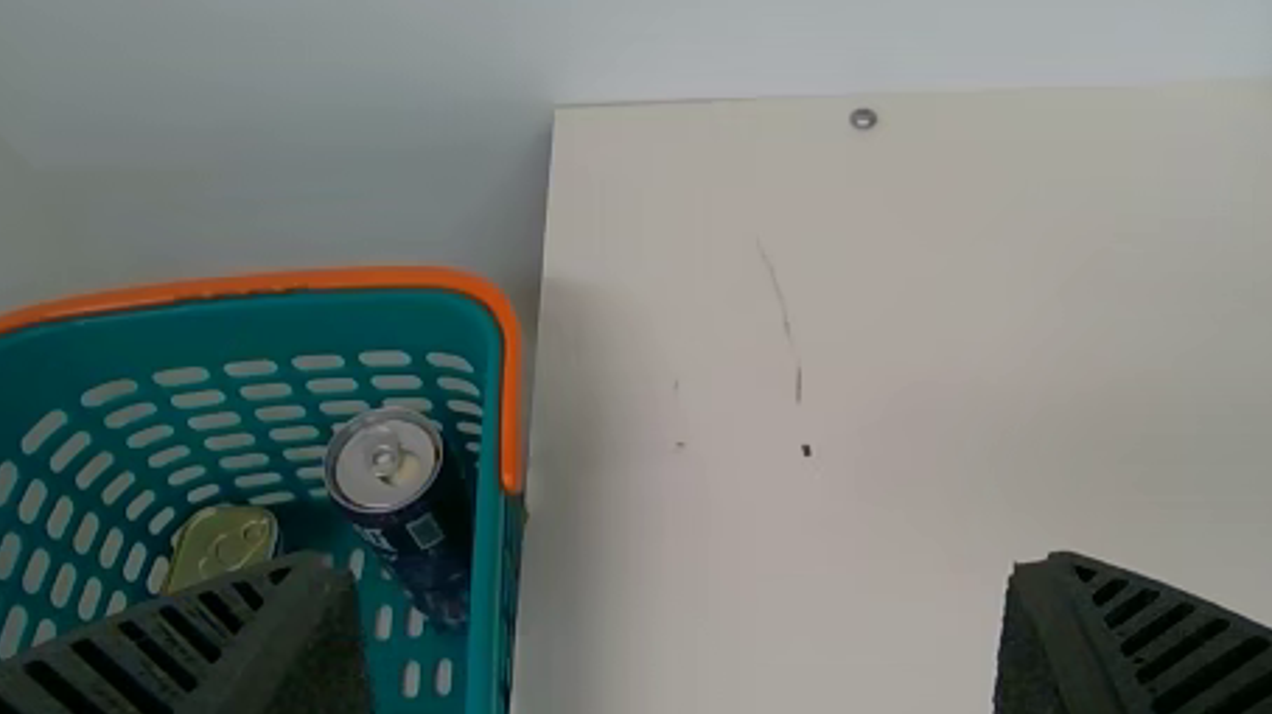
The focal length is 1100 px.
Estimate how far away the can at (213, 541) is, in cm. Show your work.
Real span ≈ 5.7 cm
Edge pixels: (175, 555), (276, 521)
Span in pixels = √((276 − 175)² + (555 − 521)²) = 107 px
Distance = focal length × real span / span in pixels = 1100 × 5.7 / 107 = 58.6 cm
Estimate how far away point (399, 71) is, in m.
0.576
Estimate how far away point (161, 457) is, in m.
0.572
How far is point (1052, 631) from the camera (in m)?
0.105
